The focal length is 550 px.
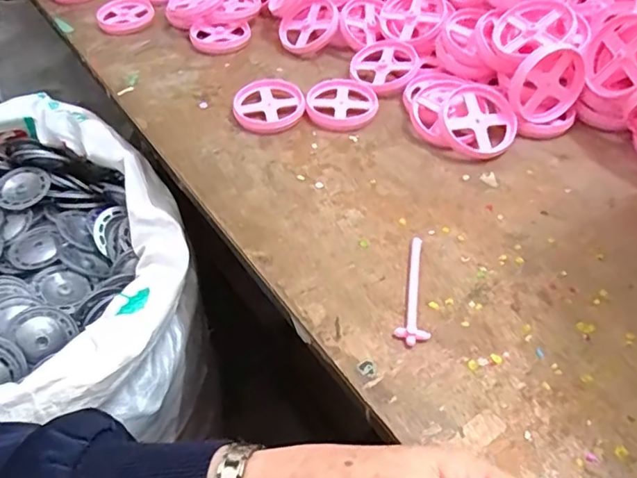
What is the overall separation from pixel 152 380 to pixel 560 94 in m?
0.42

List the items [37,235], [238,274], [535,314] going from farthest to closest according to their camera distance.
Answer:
[238,274], [37,235], [535,314]

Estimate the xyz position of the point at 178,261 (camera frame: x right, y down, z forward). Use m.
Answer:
(-0.115, 0.018, 0.441)

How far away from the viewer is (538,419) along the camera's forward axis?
31.7cm

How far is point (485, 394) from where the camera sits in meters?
0.33

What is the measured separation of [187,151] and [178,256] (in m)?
0.10

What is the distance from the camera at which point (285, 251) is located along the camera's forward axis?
1.297ft

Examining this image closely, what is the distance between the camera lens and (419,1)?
0.56 meters

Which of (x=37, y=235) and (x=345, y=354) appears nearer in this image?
(x=345, y=354)

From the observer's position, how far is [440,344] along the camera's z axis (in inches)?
13.64

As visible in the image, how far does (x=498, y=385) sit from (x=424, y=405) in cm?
4.7

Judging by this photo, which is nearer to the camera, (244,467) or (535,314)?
(244,467)

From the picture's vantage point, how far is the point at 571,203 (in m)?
0.43

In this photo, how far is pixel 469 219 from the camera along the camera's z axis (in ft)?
1.37

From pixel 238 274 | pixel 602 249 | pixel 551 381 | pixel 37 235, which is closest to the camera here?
pixel 551 381

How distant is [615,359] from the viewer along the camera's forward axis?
34.2cm

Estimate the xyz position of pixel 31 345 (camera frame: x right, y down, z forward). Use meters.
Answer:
(-0.230, 0.085, 0.423)

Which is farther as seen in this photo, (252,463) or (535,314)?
(535,314)

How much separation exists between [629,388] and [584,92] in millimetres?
263

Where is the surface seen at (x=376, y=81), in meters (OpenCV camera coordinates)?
(0.055, -0.149, 0.524)

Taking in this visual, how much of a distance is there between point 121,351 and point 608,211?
0.38 metres

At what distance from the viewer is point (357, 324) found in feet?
1.17

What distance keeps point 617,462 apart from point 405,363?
0.391 feet
